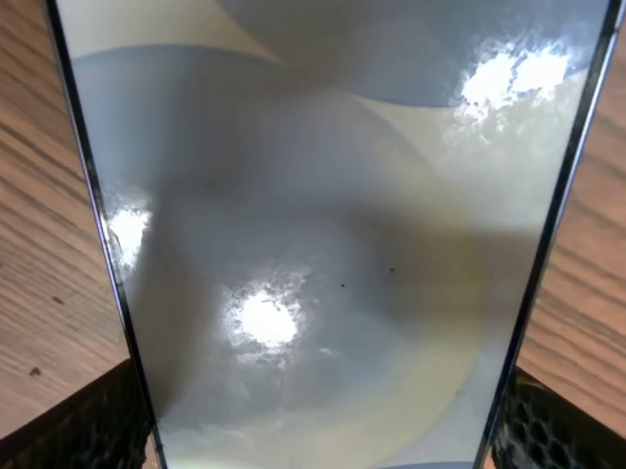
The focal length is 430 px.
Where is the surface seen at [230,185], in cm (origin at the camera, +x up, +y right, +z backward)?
(0.8, -1.3, -6.9)

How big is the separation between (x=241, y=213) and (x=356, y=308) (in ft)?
0.09

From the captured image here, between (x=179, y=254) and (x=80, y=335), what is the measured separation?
91 millimetres

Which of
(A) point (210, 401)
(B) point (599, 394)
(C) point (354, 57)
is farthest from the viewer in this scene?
(B) point (599, 394)

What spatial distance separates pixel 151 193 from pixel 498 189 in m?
0.06

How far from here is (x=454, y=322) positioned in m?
0.08

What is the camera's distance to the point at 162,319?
0.265 feet

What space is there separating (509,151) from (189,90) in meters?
0.05

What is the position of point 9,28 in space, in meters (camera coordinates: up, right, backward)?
(0.048, -0.070, -0.099)

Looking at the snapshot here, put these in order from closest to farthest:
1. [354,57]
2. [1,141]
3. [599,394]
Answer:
1. [354,57]
2. [1,141]
3. [599,394]

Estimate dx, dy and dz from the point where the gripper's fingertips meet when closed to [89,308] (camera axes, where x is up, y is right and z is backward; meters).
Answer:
(0.010, -0.073, -0.041)

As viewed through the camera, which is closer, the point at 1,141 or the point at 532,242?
the point at 532,242

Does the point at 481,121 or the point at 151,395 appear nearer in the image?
the point at 481,121

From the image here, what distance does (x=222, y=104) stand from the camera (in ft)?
0.21

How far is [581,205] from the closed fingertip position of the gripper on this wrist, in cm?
8.0

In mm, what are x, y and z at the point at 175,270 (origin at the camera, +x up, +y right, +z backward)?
(-6, -24, -76)

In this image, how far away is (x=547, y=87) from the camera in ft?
0.20

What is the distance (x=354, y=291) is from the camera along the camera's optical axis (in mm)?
76

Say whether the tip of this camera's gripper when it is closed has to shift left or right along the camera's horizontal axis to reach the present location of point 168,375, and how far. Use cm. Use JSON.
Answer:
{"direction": "left", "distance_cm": 3.2}

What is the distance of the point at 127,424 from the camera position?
3.25 inches

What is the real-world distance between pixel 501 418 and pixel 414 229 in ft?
0.16

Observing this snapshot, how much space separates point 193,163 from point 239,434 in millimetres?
60

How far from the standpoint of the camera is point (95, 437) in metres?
0.07

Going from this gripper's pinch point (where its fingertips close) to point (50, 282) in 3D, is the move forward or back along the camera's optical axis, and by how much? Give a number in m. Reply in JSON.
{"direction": "forward", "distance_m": 0.037}

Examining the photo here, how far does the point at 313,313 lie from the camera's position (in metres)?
0.08

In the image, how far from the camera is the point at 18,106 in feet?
0.35
